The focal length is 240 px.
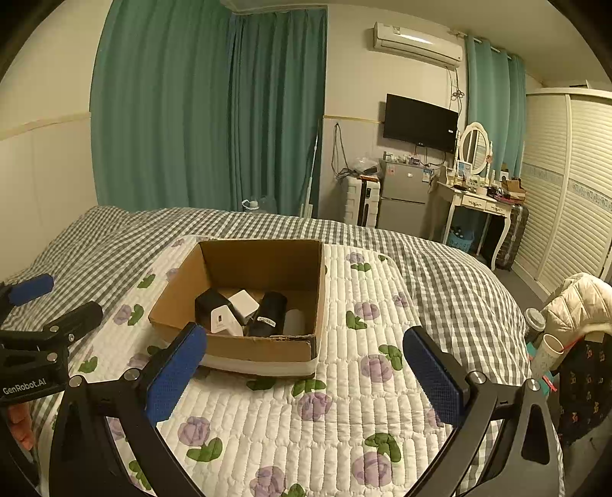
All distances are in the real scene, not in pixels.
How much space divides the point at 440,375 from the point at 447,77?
2692 mm

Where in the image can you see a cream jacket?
[578, 302]

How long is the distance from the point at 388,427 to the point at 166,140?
66.37 inches

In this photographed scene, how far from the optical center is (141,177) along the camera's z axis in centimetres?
108.5

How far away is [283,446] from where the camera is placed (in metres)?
0.212

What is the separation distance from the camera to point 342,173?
7.022 feet

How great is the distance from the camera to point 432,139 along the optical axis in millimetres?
1797

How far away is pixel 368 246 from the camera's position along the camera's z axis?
1.946ft

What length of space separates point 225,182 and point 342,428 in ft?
7.766

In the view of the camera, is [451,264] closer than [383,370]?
No

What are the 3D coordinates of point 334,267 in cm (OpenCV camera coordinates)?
(6.1, 2.4, 50.4)

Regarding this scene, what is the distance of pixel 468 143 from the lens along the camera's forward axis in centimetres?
170.4

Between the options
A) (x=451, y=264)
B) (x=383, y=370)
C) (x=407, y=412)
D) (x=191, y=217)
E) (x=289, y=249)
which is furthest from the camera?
(x=191, y=217)

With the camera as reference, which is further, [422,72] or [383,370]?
[422,72]

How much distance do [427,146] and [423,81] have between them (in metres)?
0.693

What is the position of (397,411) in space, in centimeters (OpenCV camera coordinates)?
(10.9, 18.4, 22.2)

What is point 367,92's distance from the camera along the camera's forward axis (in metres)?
1.760

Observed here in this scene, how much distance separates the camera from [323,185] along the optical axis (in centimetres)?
222.5
